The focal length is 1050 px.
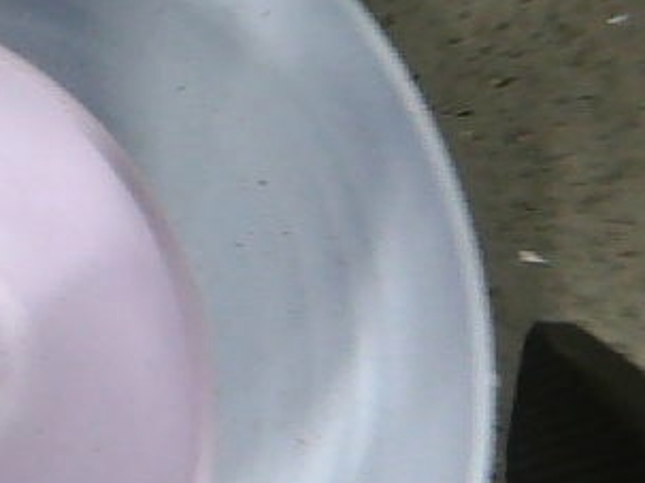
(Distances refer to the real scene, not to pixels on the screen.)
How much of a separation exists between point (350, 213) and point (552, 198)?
44mm

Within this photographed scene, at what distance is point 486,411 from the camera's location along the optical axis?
191 millimetres

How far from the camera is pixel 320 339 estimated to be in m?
0.206

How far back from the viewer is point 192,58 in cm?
20.6

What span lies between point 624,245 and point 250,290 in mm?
75

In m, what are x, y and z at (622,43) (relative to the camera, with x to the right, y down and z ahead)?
(0.061, -0.041, 0.219)

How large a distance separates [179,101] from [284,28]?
2.6cm

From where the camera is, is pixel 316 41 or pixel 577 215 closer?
pixel 316 41

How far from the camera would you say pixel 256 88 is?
8.07 inches

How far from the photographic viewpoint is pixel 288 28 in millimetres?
199

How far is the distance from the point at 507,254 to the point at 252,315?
0.174ft

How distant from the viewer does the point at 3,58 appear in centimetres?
15.9

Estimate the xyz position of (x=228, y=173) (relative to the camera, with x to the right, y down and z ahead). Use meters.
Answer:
(-0.018, -0.013, 0.208)

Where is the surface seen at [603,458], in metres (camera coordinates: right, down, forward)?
(0.026, 0.020, 0.106)

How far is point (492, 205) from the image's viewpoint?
0.218 metres

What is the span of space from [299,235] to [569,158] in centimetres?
5.8

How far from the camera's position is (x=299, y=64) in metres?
0.200

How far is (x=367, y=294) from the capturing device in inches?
7.97

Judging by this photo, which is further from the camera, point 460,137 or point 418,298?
point 460,137

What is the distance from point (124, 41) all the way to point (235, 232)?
45mm
